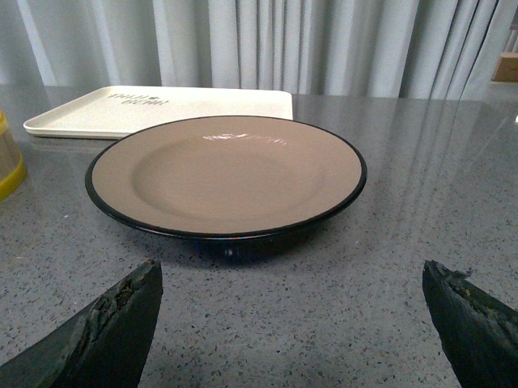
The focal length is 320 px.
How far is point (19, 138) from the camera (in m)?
0.438
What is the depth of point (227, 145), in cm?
34.7
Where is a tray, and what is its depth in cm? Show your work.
Pixel: (112, 112)
Endpoints: (26, 121), (290, 94)
Apparent size = sqrt((290 - 26)**2 + (121 - 94)**2) = 265 px
Actual size ~ 43.4 cm
Depth = focal length * actual size / apparent size = 320 * 43.4 / 265 = 52.4 cm
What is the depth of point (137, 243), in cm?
24.8
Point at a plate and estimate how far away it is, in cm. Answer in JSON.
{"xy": [222, 177], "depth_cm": 30.7}
